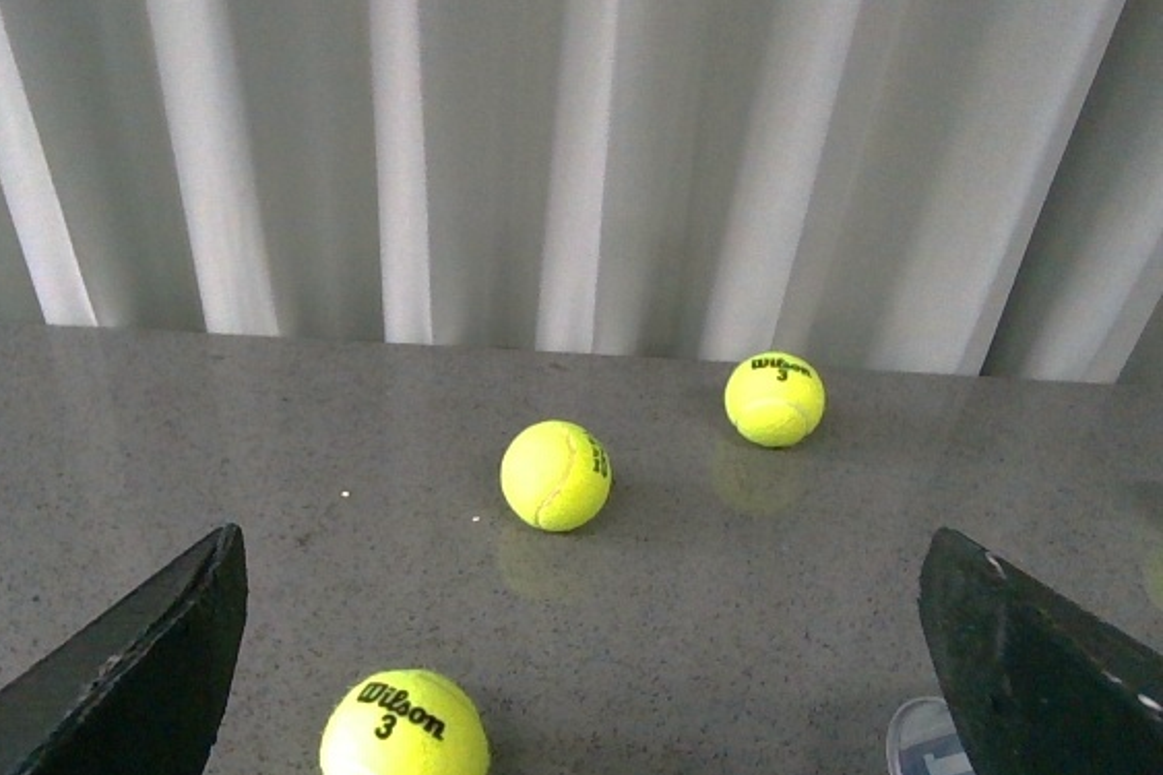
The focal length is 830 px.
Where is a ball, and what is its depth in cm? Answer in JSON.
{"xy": [403, 753], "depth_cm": 31.2}
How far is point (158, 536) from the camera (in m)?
0.492
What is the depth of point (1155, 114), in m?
0.601
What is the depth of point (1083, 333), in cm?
69.4
